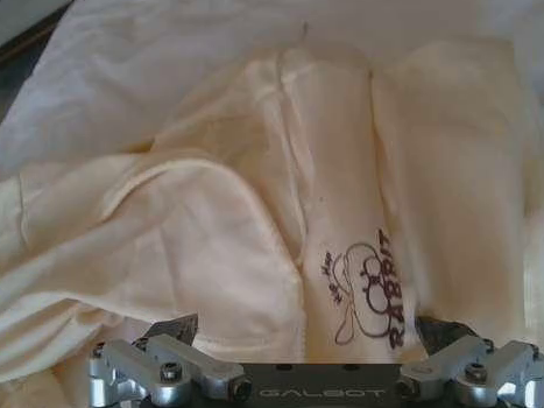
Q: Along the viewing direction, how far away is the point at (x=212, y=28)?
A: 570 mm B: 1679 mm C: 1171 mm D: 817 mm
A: A
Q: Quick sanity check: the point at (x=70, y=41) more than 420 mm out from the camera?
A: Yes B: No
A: A
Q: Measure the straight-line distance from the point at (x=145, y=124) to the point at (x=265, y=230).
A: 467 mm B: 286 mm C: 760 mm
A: B
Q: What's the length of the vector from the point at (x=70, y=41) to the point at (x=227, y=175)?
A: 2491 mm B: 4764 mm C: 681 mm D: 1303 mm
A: C
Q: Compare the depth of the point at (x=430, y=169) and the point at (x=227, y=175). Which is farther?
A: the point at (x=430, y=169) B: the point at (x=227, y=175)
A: B
